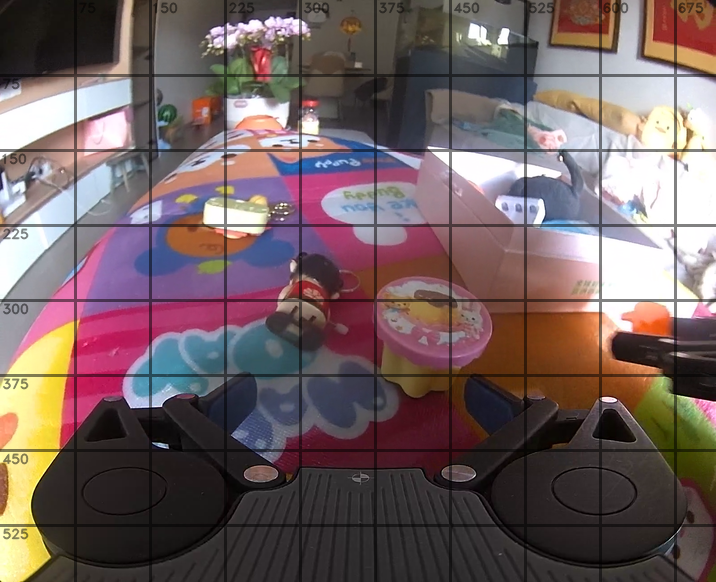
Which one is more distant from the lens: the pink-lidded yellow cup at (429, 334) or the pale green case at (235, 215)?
The pale green case
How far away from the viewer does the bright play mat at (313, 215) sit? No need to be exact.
12 inches
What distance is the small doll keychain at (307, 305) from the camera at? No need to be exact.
7 inches
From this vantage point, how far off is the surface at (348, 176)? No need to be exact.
16 inches
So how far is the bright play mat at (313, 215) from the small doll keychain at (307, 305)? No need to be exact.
7 inches
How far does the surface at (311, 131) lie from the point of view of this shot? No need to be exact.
45 inches
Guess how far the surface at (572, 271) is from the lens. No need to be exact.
8 inches
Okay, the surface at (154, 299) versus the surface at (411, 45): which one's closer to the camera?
The surface at (154, 299)
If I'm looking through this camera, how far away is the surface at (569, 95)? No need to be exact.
54 inches
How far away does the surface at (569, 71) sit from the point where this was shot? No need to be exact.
59 inches
